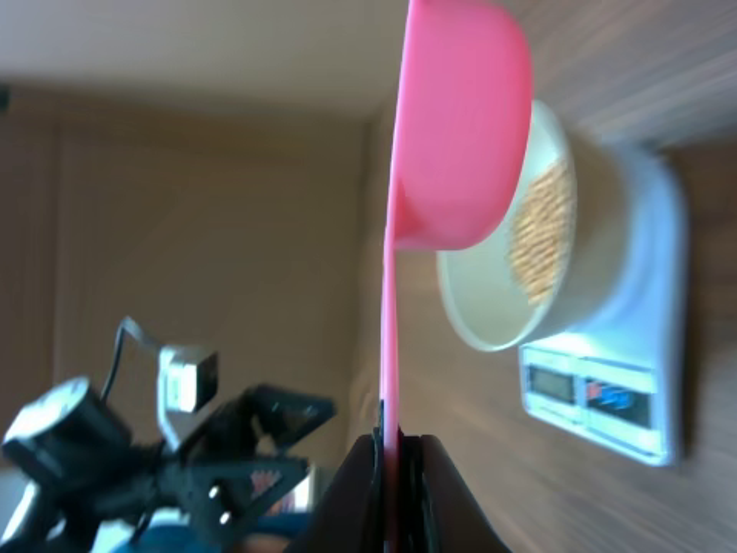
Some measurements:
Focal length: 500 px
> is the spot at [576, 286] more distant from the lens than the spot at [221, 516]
no
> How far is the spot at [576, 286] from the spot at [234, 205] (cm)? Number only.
90.2
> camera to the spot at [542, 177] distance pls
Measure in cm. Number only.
36.7
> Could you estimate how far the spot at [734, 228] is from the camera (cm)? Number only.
26.8
